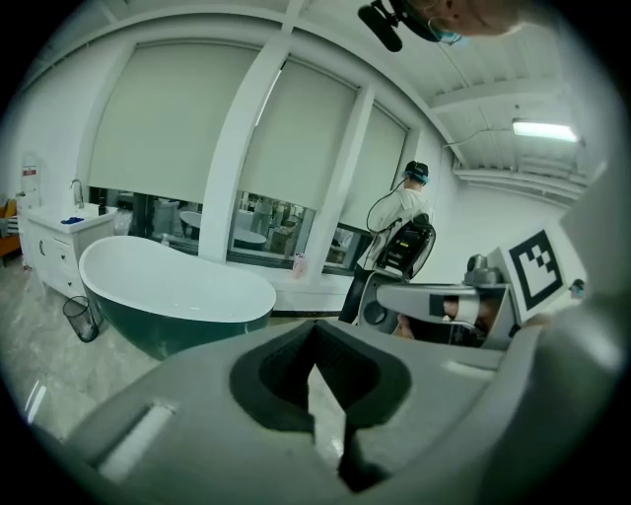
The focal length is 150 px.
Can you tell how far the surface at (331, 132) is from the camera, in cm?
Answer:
120.9 cm.
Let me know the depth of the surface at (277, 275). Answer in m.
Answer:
1.454 m.
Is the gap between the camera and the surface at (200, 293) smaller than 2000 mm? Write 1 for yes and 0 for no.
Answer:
1
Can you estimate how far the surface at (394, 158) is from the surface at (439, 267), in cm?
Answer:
194.6 cm.
